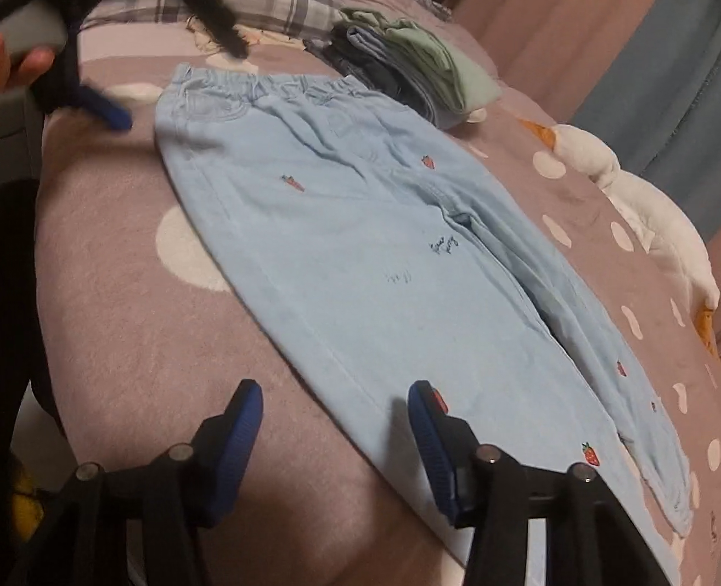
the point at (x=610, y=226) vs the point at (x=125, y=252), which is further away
point at (x=610, y=226)
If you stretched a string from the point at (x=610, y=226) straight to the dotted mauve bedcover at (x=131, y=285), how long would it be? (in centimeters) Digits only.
67.2
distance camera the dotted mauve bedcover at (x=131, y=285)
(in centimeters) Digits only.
11.4
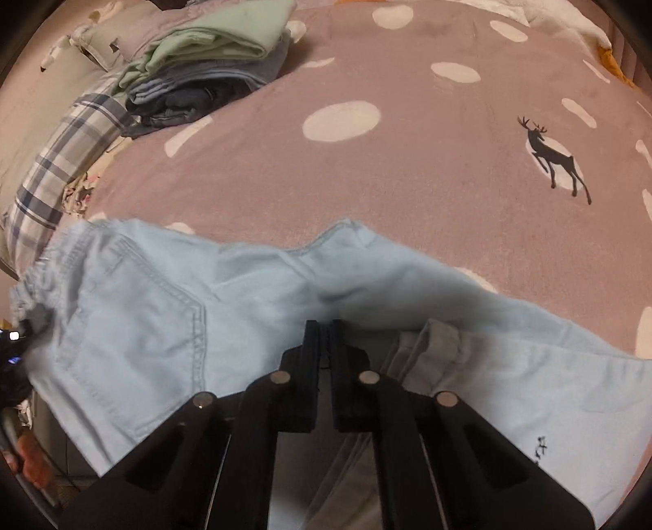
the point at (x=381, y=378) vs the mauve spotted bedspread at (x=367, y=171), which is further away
mauve spotted bedspread at (x=367, y=171)
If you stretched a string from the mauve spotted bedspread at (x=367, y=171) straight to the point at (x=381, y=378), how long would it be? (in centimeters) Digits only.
12.9
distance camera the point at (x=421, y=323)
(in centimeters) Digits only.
10.1
